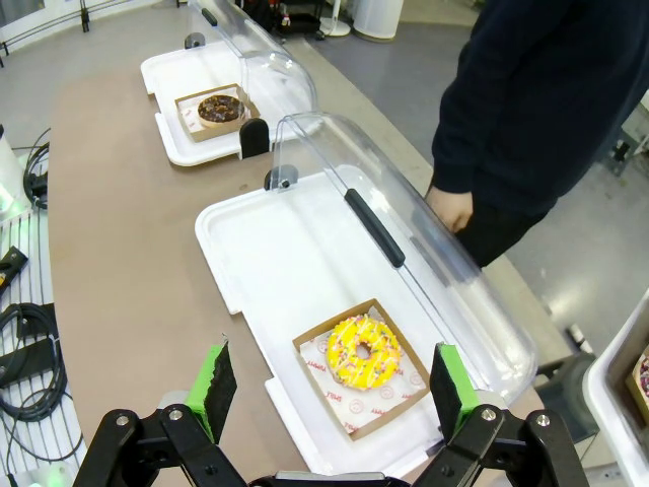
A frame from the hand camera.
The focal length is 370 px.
Real-world size check: is the yellow donut @ x=357, y=372 or the brown cardboard box @ x=363, y=308 larger?
Answer:
the brown cardboard box
Does the yellow donut @ x=357, y=372 have to move farther from or closer to the camera to get to the chocolate donut @ x=219, y=109?
Answer:
farther
Someone wants to drag the brown cardboard box @ x=363, y=308 to the chocolate donut @ x=219, y=109. Do they drag it right or left in the picture?
Answer:
left
Looking from the chocolate donut @ x=219, y=109 in the image, is the brown cardboard box @ x=363, y=308 up or down?
Answer:
down
